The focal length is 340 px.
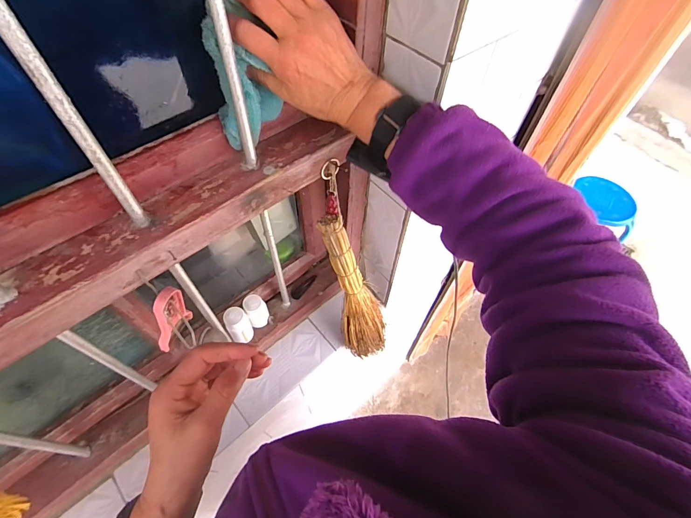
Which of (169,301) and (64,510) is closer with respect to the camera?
(169,301)

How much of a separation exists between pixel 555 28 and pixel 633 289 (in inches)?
16.07

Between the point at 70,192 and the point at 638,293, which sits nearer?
the point at 638,293

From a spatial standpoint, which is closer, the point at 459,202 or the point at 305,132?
the point at 459,202

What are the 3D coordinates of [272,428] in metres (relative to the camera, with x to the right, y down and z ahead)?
(-0.151, 0.349, 0.709)

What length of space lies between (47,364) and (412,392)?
1320mm

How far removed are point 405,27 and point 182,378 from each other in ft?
1.244

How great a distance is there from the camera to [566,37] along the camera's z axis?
0.458m

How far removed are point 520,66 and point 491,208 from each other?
1.220ft

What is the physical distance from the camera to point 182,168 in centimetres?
36.7

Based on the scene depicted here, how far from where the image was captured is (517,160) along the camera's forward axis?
28.8 cm

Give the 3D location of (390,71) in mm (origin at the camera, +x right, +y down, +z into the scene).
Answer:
(50, -209, 383)

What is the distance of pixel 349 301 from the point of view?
0.600m

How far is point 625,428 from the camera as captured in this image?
7.09 inches

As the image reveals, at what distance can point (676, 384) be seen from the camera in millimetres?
190

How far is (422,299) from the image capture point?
144.4cm

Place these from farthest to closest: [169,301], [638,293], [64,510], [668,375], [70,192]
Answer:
[64,510], [169,301], [70,192], [638,293], [668,375]

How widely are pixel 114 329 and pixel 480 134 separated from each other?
52.3 cm

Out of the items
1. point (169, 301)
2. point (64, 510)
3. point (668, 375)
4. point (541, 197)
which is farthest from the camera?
point (64, 510)

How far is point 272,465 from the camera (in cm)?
30.3

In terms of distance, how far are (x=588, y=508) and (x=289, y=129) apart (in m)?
0.426

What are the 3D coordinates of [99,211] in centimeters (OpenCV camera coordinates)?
(-24.0, -4.6, 33.5)

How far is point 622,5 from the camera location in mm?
835
